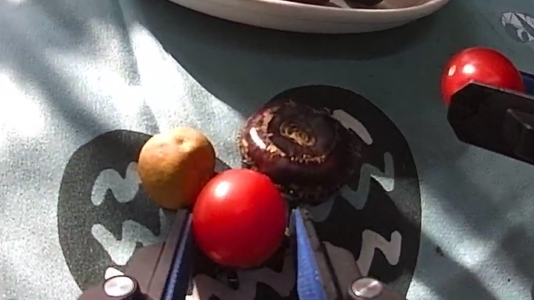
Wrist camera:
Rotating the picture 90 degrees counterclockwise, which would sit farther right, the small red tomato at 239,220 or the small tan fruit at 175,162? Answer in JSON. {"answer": "the small red tomato"}
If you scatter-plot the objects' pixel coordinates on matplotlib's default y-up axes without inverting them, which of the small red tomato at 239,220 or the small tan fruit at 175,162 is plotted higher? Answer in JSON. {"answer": "the small red tomato"}
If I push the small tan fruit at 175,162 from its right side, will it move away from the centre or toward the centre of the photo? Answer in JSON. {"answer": "away from the centre"}
